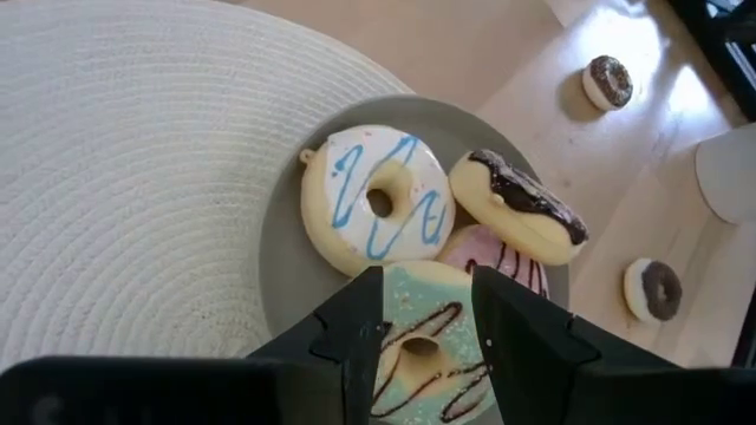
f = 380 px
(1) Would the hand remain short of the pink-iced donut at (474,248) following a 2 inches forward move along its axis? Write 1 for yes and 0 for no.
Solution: 1
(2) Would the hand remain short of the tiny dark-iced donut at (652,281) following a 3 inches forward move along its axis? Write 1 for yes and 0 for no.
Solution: 1
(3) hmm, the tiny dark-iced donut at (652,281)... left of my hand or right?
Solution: Right
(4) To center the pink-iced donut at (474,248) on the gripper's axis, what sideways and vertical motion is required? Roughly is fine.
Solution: Right: 4 centimetres, down: 3 centimetres
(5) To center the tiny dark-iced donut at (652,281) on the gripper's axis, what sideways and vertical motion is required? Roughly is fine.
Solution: Right: 20 centimetres, down: 10 centimetres
